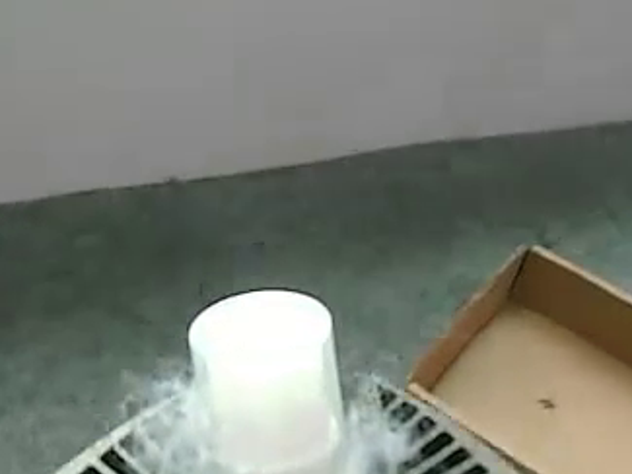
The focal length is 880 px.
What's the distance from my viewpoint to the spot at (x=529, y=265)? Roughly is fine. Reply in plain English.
The z-distance from the camera to the spot at (x=529, y=265) is 0.55m.
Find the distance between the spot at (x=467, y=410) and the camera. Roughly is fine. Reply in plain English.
The distance from the camera to the spot at (x=467, y=410) is 0.49m.
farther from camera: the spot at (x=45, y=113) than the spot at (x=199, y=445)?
yes
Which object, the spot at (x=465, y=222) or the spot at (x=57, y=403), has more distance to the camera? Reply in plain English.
Looking at the spot at (x=465, y=222) and the spot at (x=57, y=403), the one further back is the spot at (x=465, y=222).
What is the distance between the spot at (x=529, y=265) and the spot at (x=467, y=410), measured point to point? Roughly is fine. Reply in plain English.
The distance of the spot at (x=529, y=265) from the spot at (x=467, y=410) is about 0.11m.
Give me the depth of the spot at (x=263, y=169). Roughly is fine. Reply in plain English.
Seen from the camera, the spot at (x=263, y=169) lies at a depth of 0.62m.
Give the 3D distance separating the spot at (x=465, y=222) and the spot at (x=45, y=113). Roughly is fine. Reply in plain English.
The actual distance between the spot at (x=465, y=222) and the spot at (x=45, y=113) is close to 0.29m.
